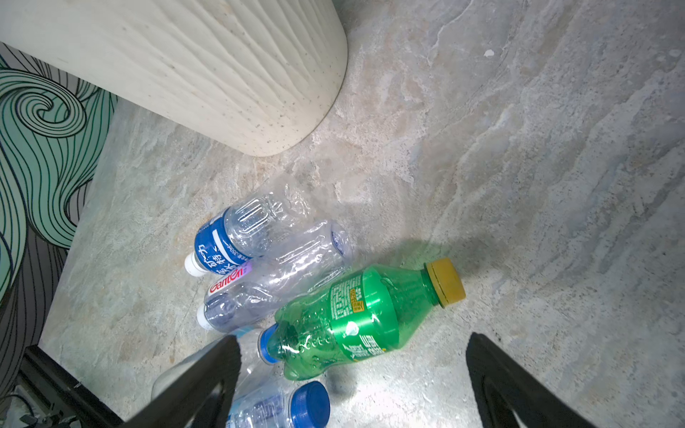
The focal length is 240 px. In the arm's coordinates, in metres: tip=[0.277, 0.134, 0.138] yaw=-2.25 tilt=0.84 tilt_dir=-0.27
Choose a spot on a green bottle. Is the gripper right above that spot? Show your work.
Green bottle: at (356, 318)
Going straight down, the gripper lands at: (396, 321)
Gap right in the picture ≈ -0.027 m
Gap up in the picture ≈ 0.001 m
Picture right, in the arm's axes = (cos(yaw), sin(yaw)) = (cos(-2.25), sin(-2.25)) = (-0.628, -0.778)
Picture up, in the arm's axes = (-sin(yaw), cos(yaw)) = (0.778, -0.628)
Move = gap right × picture right + gap up × picture up = -0.027 × (-0.628, -0.778) + 0.001 × (0.778, -0.628) = (0.018, 0.020) m
New position = tip + move = (0.277, 0.134) + (0.018, 0.020) = (0.295, 0.154) m
Length of the move = √(0.018² + 0.020²) = 0.027 m
Lined up (within 0.02 m)? 0.027 ≥ 0.02, so no
